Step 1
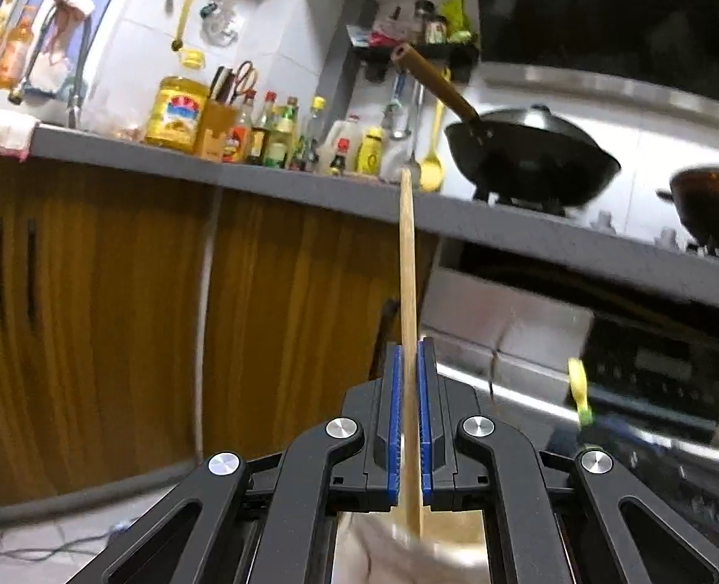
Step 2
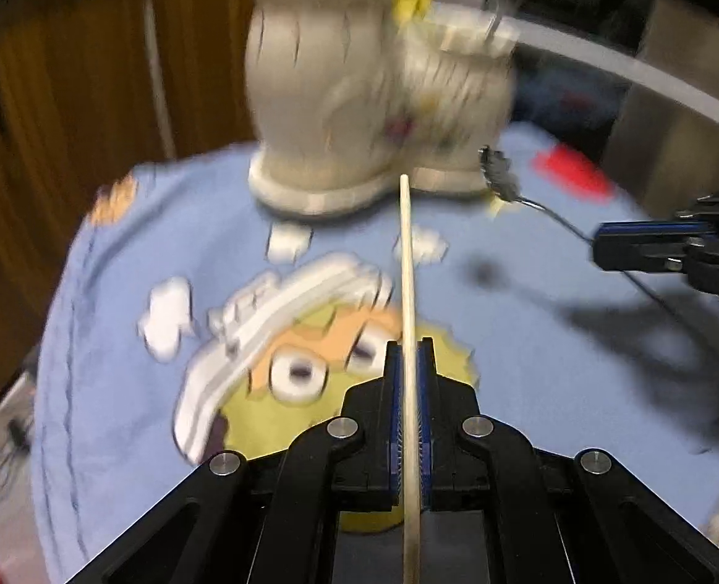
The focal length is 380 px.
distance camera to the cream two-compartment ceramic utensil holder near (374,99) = 0.181 m.
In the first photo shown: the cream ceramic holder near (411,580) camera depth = 0.115 m.
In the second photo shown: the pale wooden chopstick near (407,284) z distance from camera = 0.145 m.
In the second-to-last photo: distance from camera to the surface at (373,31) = 0.993 m.
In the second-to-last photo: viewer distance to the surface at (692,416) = 0.279 m.
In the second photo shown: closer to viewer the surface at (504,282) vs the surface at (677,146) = The surface at (504,282).
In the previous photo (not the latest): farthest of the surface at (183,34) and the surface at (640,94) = The surface at (183,34).
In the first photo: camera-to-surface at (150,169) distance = 0.552 m.
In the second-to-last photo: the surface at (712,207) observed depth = 0.389 m.
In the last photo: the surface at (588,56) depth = 0.300 m.
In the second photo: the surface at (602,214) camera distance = 0.259 m.
